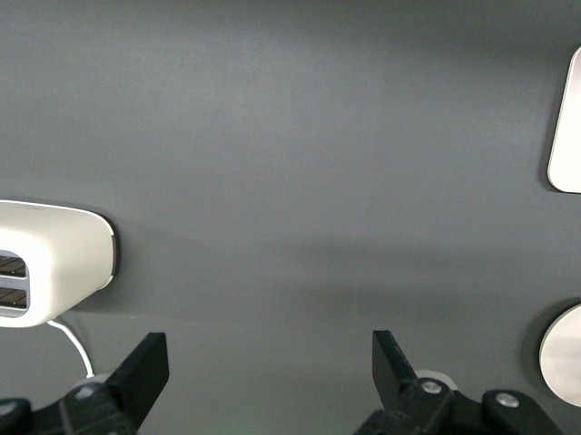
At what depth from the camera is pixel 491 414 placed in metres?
0.094

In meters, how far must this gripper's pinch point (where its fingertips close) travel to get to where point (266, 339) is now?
0.466

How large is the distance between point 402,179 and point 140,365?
49.4 centimetres

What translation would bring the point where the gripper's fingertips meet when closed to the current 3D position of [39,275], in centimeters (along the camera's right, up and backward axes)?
(-30.0, -0.5, -26.1)

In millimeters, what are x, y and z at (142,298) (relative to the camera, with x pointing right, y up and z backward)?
(-256, -132, -597)

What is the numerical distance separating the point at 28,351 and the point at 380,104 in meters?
0.737

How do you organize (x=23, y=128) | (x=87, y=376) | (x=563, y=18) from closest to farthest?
(x=563, y=18)
(x=23, y=128)
(x=87, y=376)

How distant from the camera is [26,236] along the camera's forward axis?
424 mm

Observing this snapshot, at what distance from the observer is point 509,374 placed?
0.610m

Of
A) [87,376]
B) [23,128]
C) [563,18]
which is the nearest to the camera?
[563,18]

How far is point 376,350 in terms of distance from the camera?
0.471ft

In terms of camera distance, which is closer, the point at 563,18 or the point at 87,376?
the point at 563,18

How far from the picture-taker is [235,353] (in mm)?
613

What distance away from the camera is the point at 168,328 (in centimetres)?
60.7

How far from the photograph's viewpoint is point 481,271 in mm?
574

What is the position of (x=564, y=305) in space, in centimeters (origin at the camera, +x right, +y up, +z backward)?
(45.3, -14.2, -58.3)

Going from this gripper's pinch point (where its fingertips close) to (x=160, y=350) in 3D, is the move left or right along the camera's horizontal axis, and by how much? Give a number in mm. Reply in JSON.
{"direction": "left", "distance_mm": 45}

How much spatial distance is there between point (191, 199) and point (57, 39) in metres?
0.306

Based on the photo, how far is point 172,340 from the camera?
0.611m

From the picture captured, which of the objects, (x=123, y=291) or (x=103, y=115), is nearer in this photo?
(x=103, y=115)

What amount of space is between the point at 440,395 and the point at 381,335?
0.150 ft

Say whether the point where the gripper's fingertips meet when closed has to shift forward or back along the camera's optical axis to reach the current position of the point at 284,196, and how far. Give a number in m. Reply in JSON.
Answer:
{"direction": "forward", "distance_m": 0.394}

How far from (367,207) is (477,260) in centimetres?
20.2

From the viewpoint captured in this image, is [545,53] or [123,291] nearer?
[545,53]

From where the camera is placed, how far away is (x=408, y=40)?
1.671 ft

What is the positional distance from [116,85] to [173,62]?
96 millimetres

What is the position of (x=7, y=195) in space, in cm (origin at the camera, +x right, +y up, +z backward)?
(-46.6, 4.3, -56.8)
